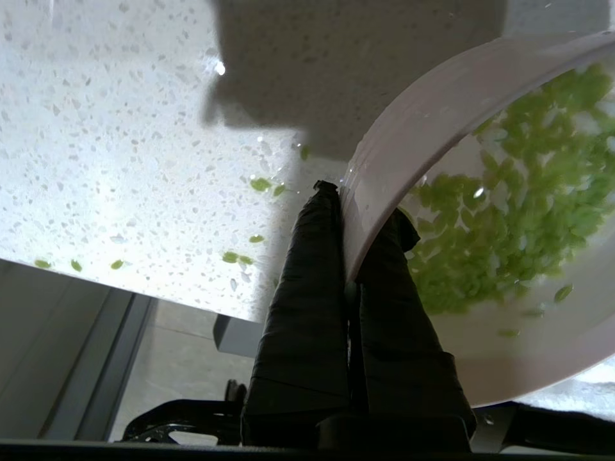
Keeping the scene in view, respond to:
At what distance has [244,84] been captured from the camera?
0.666 feet

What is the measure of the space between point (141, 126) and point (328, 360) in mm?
172

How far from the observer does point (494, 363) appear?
16.3 centimetres

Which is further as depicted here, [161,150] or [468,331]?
[161,150]

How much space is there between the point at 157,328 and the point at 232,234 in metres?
1.380

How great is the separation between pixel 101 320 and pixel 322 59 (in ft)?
3.765

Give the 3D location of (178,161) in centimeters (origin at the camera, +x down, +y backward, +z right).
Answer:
(-3.6, -21.9, -6.7)

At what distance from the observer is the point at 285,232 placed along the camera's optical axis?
24.7 centimetres

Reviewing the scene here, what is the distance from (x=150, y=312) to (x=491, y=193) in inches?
51.41

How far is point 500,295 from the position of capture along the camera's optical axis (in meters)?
0.162

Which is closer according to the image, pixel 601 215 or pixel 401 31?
pixel 601 215

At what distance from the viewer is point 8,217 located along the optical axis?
0.224 meters

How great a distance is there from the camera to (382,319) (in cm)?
8.8

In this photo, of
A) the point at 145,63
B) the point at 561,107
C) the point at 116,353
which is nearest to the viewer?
the point at 561,107

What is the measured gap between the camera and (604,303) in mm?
155

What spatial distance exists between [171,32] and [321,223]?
0.131 metres

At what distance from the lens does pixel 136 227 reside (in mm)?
236

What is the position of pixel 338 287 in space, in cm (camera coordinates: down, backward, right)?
(1.3, -9.6, 0.7)

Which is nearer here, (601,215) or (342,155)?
(601,215)

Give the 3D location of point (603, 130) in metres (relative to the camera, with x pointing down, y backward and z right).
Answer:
(-0.032, -0.134, 0.094)

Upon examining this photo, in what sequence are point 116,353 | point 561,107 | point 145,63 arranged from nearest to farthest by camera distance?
point 561,107 < point 145,63 < point 116,353

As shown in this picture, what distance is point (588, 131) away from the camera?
13.5 cm

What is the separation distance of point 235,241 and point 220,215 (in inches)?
0.75
